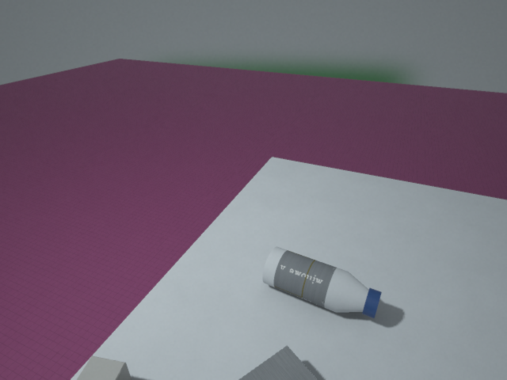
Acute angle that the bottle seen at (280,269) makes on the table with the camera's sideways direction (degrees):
29
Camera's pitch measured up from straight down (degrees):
59
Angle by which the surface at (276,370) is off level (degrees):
0
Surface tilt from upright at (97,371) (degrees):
90
